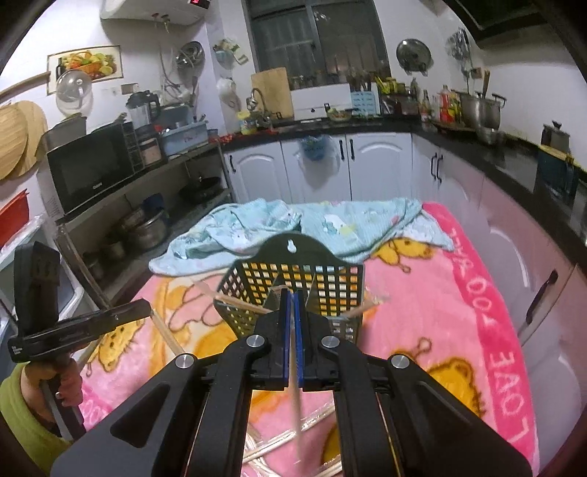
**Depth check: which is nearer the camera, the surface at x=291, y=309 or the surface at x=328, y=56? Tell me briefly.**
Looks like the surface at x=291, y=309.

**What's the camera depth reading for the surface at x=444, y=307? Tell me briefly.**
Roughly 299 mm from the viewpoint.

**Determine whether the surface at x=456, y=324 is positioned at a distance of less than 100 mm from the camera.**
no

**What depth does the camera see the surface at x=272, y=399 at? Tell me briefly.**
Looks like 241 mm.

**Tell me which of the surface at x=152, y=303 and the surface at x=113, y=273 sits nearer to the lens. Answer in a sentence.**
The nearer one is the surface at x=152, y=303.

